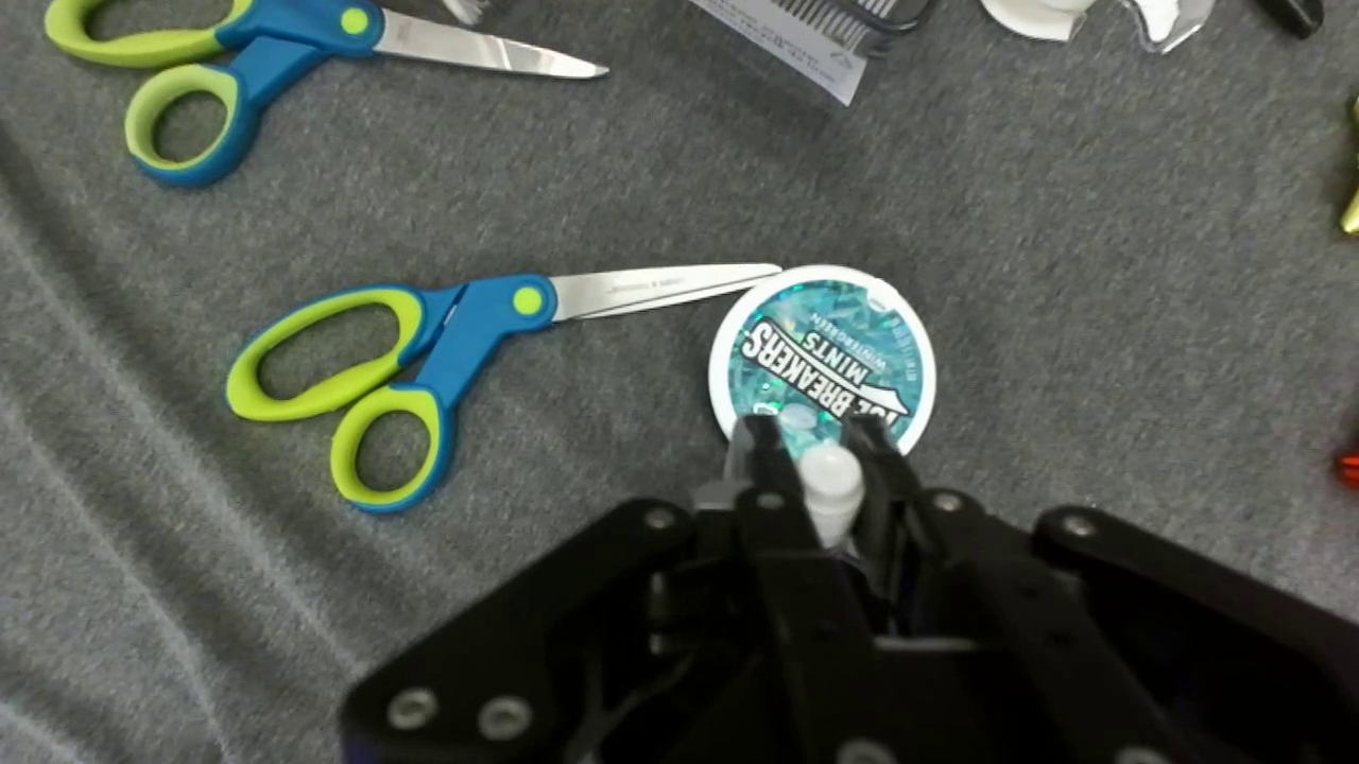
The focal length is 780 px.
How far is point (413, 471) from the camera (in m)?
0.291
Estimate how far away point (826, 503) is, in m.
0.143
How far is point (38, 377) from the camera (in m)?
0.294
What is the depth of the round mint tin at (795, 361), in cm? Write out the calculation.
Physical span ≈ 7.8 cm
Opposite edges: (707, 364), (934, 357)
Span in pixels = √((934 − 707)² + (364 − 357)²) = 227 px
Distance from the camera = focal length × physical span / span in pixels = 780 × 7.8 / 227 = 26.8 cm
